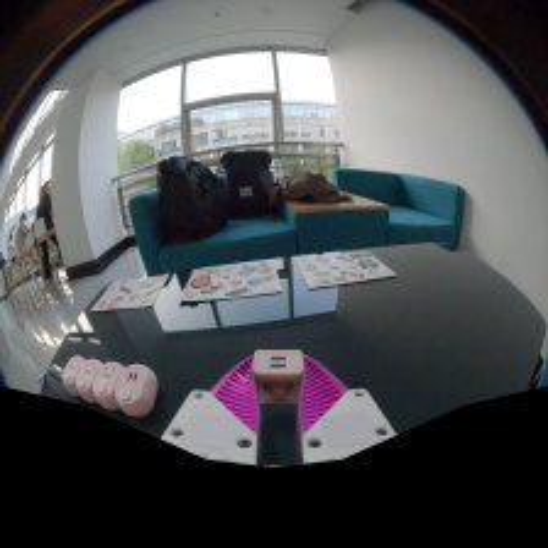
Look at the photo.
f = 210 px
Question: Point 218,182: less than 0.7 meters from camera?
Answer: No.

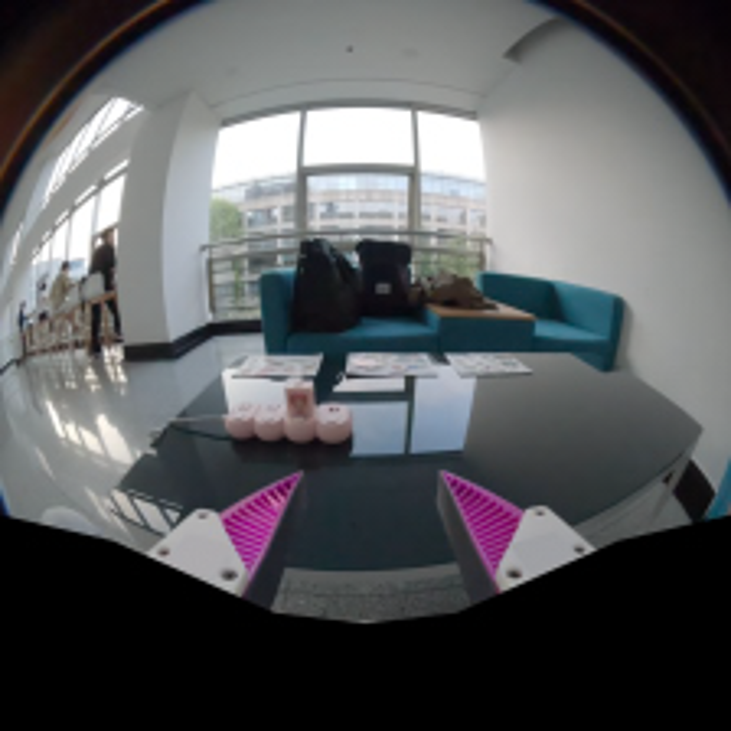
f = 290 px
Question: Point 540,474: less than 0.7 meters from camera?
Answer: Yes.

